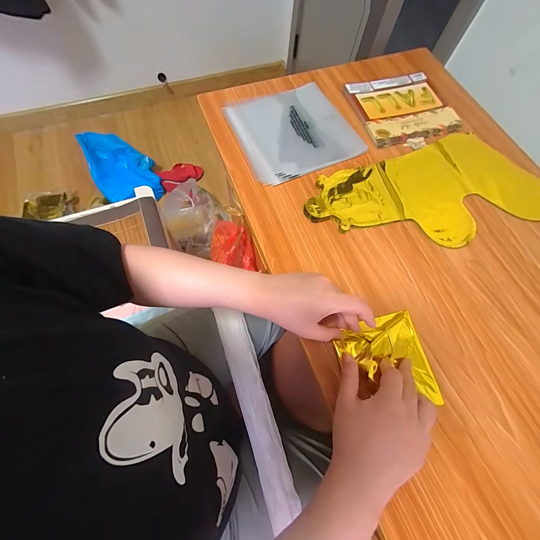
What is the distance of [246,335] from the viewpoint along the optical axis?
21.72 inches

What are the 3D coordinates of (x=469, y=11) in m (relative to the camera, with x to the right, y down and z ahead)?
(0.488, -0.633, 0.653)

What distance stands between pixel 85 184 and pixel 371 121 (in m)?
1.506

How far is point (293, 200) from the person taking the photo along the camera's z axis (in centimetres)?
44.7

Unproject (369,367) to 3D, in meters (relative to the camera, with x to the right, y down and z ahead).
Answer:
(0.125, 0.122, 0.335)

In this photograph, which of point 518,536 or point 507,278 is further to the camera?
point 507,278

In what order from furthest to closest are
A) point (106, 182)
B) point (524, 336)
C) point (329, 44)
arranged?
point (329, 44), point (106, 182), point (524, 336)

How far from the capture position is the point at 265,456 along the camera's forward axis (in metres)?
0.475

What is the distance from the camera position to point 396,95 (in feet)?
1.784

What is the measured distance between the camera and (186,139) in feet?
4.862

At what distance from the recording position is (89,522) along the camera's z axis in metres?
0.324

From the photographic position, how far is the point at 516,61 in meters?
0.743

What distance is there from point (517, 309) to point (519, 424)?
0.504ft

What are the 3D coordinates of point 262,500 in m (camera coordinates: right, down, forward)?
(-0.012, 0.385, 0.445)

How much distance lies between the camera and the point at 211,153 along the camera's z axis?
1479mm

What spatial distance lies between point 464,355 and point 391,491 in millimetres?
206

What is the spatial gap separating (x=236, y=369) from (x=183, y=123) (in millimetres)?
1483

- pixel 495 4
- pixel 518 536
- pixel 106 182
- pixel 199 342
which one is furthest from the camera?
pixel 106 182

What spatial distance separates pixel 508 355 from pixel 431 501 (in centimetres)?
21.3

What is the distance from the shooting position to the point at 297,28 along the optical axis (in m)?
1.390

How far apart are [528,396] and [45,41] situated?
68.39 inches

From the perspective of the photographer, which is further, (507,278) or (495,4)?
(495,4)
